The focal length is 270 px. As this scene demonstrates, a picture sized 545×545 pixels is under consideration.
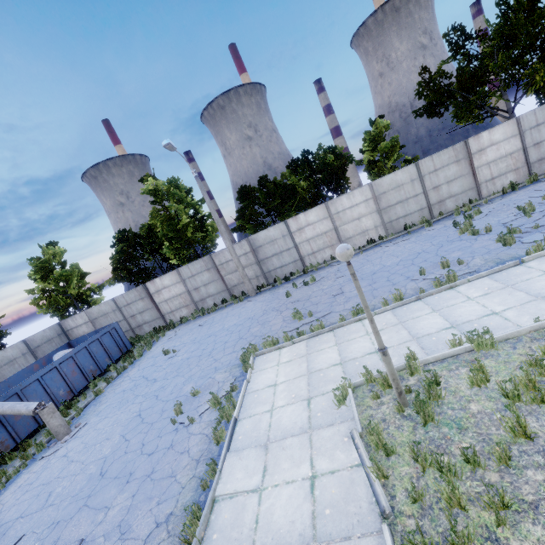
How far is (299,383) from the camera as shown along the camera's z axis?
24.5 feet

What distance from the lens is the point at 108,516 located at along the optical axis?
5973 mm

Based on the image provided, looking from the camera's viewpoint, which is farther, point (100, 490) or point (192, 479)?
point (100, 490)

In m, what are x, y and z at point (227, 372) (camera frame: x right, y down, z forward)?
(-1.62, 3.62, 9.87)

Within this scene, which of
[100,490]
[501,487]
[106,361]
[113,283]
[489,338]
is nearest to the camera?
[501,487]

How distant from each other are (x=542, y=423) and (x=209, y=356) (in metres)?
10.5

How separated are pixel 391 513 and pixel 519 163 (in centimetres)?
2049

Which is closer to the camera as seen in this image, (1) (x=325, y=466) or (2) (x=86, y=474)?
(1) (x=325, y=466)

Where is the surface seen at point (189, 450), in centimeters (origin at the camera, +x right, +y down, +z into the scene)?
(-209, 447, 686)

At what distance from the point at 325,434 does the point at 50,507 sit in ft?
24.7

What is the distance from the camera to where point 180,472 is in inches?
247

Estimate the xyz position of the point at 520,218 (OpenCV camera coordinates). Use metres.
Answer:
(10.55, -2.30, 11.59)

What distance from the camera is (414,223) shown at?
57.6 ft

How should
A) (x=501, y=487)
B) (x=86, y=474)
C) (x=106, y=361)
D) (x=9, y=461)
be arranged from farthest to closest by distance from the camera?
(x=106, y=361)
(x=9, y=461)
(x=86, y=474)
(x=501, y=487)

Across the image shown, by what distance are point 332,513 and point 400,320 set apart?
5.51 metres

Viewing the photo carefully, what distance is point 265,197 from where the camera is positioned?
20.8 m

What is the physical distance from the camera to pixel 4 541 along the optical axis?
664 cm

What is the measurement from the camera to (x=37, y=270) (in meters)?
22.3

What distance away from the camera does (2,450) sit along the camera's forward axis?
1079cm

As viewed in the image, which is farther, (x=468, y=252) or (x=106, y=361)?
(x=106, y=361)

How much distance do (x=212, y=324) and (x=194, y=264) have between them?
5468 mm

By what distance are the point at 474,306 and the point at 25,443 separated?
16880 millimetres

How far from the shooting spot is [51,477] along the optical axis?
838cm
